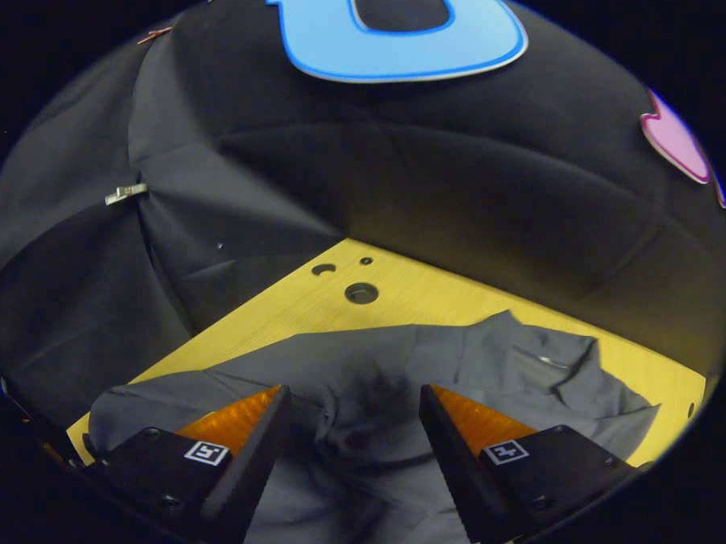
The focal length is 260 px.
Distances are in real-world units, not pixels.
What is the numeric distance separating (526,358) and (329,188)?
45.2cm

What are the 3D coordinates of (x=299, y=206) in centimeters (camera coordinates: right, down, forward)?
(-14.2, -16.9, 55.4)

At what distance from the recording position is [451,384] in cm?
25.6

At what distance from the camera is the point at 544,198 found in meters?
0.232

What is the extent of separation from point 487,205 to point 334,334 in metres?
0.280

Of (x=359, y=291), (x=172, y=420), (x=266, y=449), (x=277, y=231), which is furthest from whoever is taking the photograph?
(x=277, y=231)

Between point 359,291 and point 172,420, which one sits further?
point 359,291

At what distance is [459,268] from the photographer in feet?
1.413

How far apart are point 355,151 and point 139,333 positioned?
2.884 feet

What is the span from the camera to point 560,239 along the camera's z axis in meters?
0.255

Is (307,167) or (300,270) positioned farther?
(300,270)

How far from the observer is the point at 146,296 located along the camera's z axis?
596 millimetres

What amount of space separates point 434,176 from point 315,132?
20.7 centimetres

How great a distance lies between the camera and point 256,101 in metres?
0.341

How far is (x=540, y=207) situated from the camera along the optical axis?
244 millimetres

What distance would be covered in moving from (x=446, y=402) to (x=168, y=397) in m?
0.309

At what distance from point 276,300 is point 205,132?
0.530 meters

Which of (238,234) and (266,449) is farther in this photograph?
(238,234)

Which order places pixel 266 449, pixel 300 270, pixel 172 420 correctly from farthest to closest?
pixel 300 270
pixel 172 420
pixel 266 449

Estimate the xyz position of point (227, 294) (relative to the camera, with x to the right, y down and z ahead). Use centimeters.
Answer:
(-45.3, 8.3, 77.3)

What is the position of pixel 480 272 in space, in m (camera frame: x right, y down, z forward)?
(0.200, -0.001, 0.403)

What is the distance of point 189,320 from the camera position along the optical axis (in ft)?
2.353

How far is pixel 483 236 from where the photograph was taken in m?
0.339
